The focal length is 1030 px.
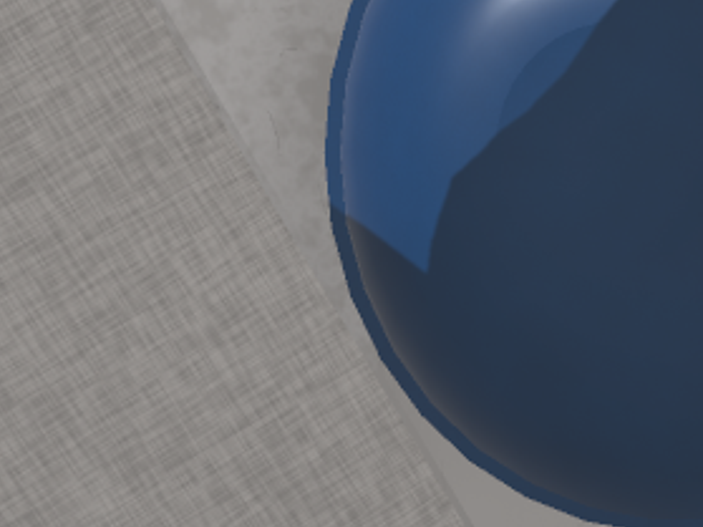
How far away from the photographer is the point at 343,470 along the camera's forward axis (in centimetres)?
121.6

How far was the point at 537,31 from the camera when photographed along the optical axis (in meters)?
0.253

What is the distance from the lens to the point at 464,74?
25.1cm

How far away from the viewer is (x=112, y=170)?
114.0cm

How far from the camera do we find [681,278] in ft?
0.872

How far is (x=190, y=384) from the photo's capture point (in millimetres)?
1181

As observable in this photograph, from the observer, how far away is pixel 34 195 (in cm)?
113.5

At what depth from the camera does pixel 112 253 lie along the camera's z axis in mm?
1152
